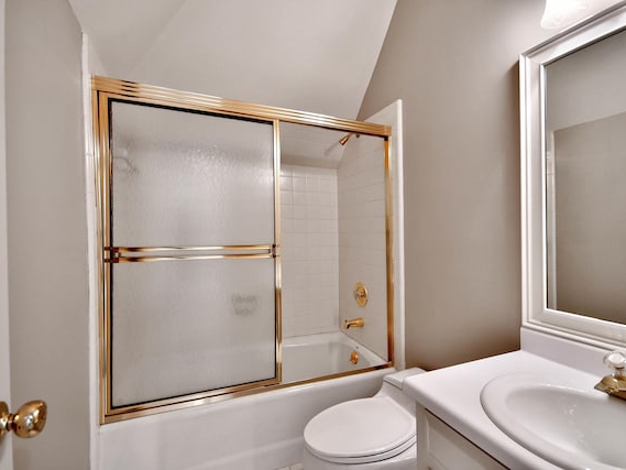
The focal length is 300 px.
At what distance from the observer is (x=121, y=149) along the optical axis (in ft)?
4.47

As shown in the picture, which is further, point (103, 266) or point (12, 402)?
point (103, 266)

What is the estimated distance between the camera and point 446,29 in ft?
4.77

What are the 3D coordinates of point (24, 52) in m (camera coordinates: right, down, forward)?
(-0.76, -0.48, 0.80)

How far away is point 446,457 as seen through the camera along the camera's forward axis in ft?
2.31

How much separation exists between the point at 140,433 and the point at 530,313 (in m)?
1.68

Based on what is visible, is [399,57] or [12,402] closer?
[12,402]

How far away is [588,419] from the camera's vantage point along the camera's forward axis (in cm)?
72

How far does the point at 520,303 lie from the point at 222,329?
1332 millimetres

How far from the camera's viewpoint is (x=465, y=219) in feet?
4.43

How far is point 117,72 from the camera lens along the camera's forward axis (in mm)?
1593

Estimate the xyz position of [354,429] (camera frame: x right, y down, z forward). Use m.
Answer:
(0.18, 0.83, 1.26)

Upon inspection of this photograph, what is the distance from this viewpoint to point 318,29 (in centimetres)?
184

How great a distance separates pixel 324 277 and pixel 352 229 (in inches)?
21.9

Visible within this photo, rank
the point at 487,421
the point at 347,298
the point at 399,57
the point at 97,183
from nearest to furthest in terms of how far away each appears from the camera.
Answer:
1. the point at 487,421
2. the point at 97,183
3. the point at 399,57
4. the point at 347,298

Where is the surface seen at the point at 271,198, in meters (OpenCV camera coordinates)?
(-0.22, -0.19, 1.60)

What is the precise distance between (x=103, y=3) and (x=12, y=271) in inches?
42.2

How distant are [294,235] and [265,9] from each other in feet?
5.15

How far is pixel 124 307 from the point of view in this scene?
1.36 metres

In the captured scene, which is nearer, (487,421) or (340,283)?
(487,421)

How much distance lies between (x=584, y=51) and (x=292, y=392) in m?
1.84

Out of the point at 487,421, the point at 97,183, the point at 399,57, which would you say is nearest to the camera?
the point at 487,421

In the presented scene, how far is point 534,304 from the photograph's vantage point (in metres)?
1.05
